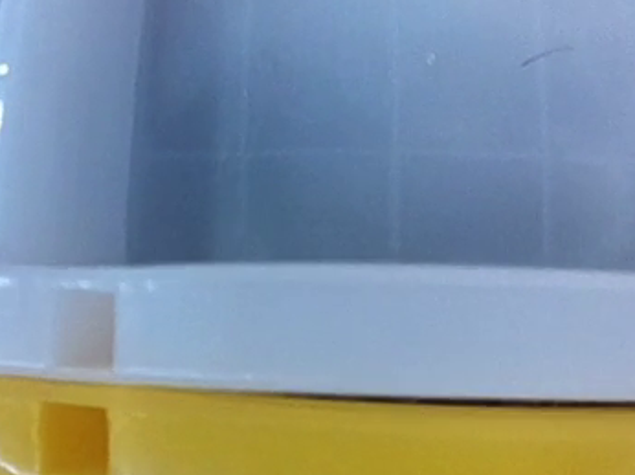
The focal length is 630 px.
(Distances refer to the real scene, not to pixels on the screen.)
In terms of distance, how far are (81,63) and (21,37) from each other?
1.9 cm

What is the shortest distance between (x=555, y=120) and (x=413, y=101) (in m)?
0.03

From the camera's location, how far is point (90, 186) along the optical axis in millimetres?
118

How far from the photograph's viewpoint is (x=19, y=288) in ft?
0.17

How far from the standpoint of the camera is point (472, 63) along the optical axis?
12.7 centimetres

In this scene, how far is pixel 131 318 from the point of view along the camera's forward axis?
0.05m

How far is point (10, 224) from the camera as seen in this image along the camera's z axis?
9.4cm

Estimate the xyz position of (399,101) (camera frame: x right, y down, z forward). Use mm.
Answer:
(17, -28, 128)

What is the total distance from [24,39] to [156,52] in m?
0.04

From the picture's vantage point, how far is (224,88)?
13.3cm

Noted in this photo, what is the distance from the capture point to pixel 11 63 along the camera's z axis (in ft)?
0.31

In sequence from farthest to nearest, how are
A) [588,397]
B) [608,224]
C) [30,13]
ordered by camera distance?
[608,224] > [30,13] > [588,397]

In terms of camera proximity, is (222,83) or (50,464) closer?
(50,464)

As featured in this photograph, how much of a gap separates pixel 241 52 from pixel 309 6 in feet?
0.06

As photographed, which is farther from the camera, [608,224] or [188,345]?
[608,224]

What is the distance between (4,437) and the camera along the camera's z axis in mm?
51

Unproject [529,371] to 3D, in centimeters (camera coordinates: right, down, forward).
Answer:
(1.7, 1.0, 4.7)

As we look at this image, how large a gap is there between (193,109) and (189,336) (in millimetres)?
92

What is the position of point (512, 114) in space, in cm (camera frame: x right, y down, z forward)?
(4.0, -2.6, 12.5)

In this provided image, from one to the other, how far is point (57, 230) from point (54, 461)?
6.6 centimetres

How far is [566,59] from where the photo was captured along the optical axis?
0.12 meters

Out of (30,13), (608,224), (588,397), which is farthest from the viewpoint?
(608,224)
